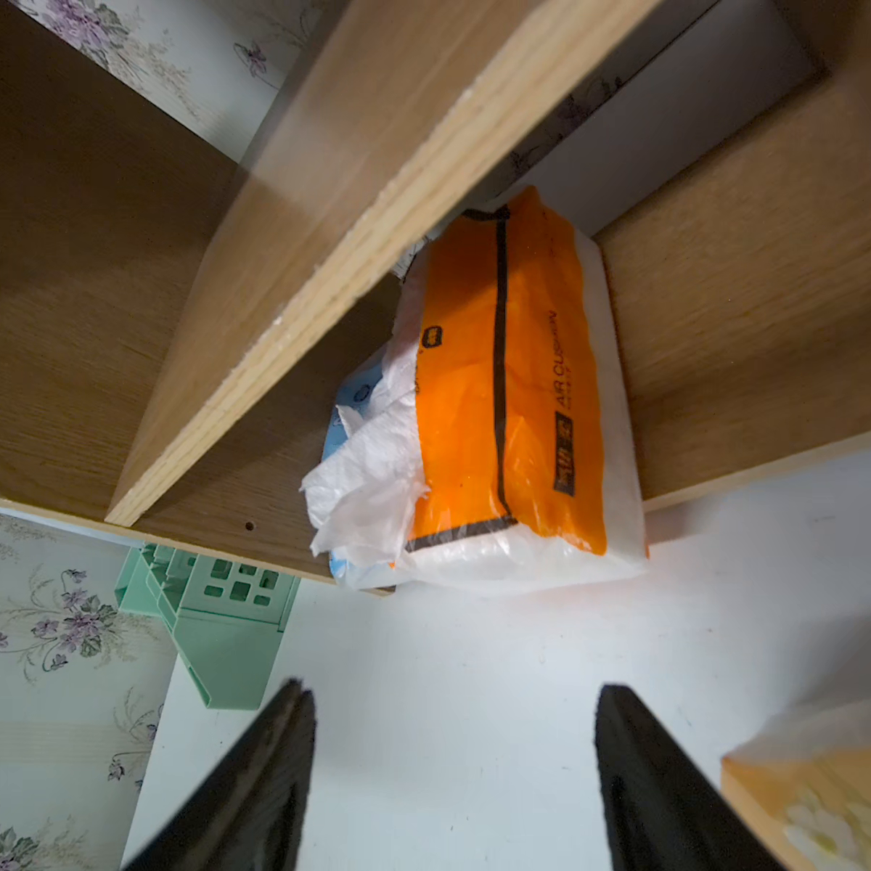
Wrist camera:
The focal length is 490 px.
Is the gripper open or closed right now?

The gripper is open, with a wide gap between its two dark fingers.

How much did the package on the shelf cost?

Can't tell from the photo

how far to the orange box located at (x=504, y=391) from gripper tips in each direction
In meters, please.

0.019 to the right, 0.028 up, 0.086 forward

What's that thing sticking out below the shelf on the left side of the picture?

A pale green plastic holder

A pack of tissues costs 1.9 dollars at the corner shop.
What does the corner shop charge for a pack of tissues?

The corner shop charges 1.9 dollars for a pack of tissues.

